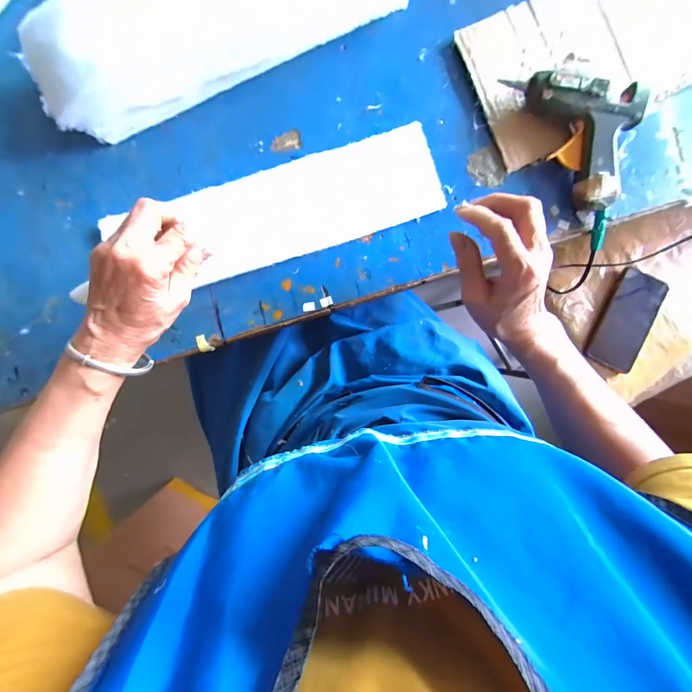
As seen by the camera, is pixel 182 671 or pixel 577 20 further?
pixel 577 20

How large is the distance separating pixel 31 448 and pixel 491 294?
376 mm

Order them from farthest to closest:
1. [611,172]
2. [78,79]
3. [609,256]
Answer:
1. [609,256]
2. [611,172]
3. [78,79]

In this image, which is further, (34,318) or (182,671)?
(34,318)

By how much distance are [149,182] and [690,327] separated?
33.25 inches

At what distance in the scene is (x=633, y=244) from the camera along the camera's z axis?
1.824ft

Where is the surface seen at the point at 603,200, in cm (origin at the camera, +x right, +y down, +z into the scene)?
(25.0, -14.2, 31.2)

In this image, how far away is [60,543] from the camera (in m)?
0.26

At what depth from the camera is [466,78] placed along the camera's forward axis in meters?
0.33

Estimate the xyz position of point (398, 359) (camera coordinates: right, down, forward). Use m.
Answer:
(0.063, 0.016, 0.383)

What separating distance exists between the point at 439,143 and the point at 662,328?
516 mm

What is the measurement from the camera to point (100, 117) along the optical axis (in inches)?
11.74

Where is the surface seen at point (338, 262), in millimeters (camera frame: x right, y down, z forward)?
(-7, -86, 329)

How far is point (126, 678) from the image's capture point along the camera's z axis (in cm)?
14.7

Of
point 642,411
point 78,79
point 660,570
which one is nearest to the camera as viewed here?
point 660,570

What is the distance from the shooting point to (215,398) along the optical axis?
0.41m

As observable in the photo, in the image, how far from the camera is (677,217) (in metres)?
0.56

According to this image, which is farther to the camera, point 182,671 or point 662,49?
point 662,49

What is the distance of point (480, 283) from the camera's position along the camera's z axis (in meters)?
0.27

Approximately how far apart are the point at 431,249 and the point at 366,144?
0.12 m

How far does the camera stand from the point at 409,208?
0.33 metres

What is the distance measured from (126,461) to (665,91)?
1.46m

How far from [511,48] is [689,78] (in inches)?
7.32
